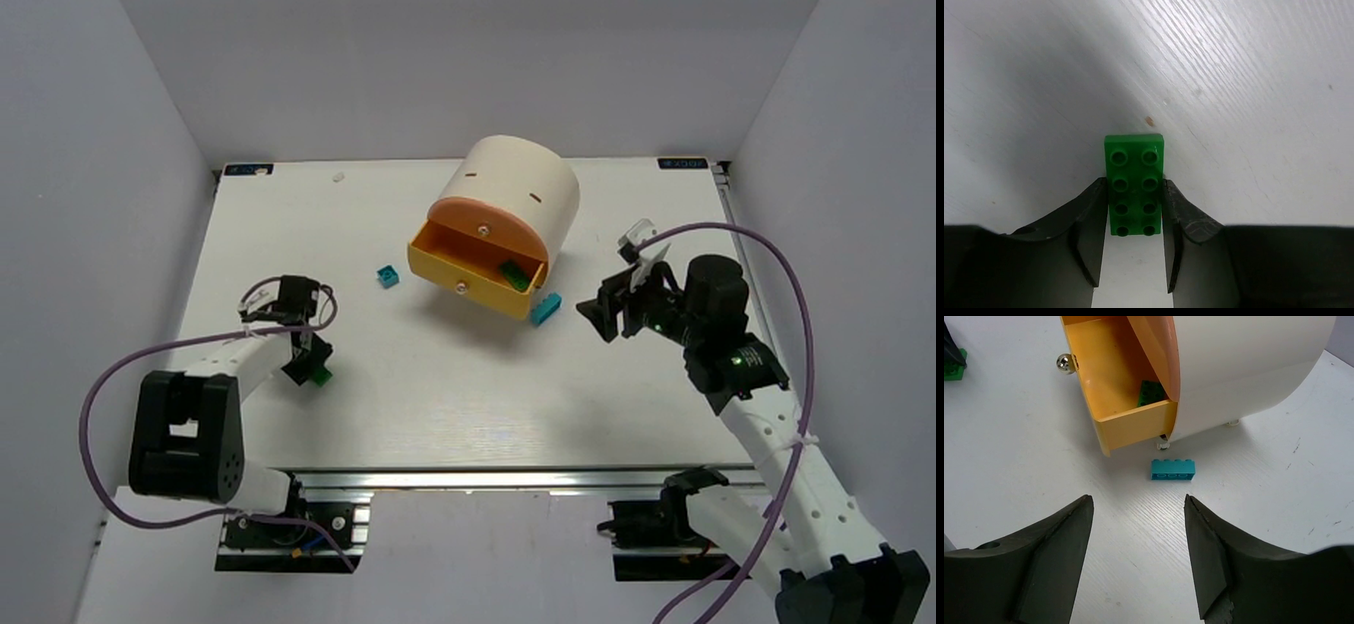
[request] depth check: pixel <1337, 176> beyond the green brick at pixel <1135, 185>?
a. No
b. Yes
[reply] b.
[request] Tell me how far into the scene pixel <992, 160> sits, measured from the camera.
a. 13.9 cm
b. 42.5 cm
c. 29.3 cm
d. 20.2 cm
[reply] a.
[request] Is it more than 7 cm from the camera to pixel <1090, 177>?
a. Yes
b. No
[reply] a.
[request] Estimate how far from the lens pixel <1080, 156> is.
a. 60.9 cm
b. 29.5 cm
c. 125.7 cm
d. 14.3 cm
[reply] d.
